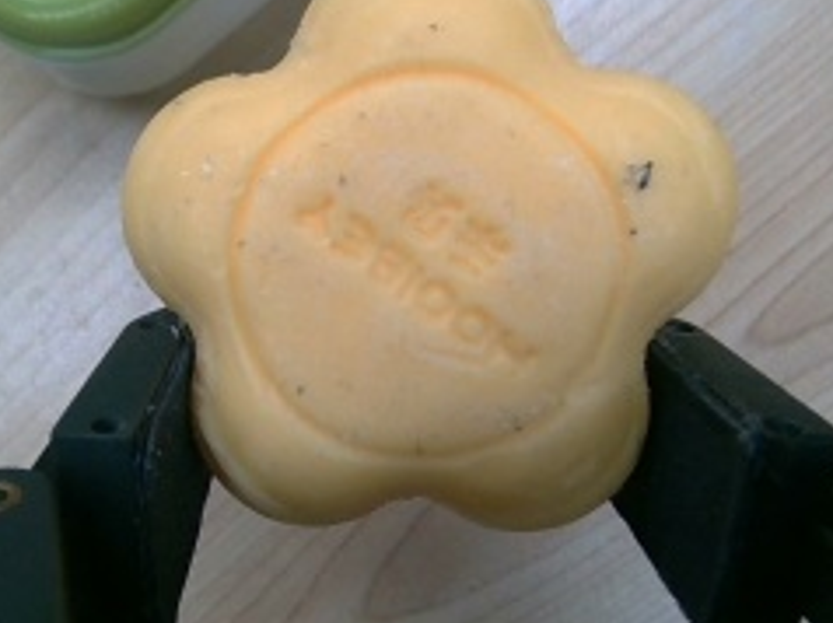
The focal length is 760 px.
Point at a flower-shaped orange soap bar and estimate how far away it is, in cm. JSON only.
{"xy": [428, 208], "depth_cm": 6.6}
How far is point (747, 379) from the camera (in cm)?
7.9
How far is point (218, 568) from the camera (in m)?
0.151
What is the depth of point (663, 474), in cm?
8.2
